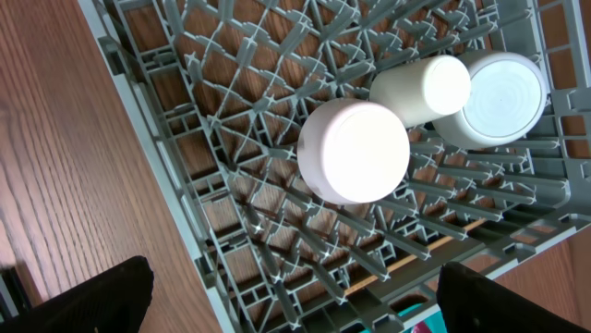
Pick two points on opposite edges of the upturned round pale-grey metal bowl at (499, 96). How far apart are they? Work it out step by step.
True size ≈ 10.6 cm
Edge pixels: (475, 149), (513, 54)
Size in pixels = √((513 − 475)² + (149 − 54)²) = 102 px
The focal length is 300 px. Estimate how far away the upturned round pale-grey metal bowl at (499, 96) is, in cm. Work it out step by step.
Depth = focal length × true size ÷ size in pixels = 300 × 10.6 ÷ 102 = 31.2 cm
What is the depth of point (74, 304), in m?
0.064
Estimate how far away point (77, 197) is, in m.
0.312
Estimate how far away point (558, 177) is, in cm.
41.8
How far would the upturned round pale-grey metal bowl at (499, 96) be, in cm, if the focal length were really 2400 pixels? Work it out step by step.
Depth = focal length × true size ÷ size in pixels = 2400 × 10.6 ÷ 102 = 249.4 cm
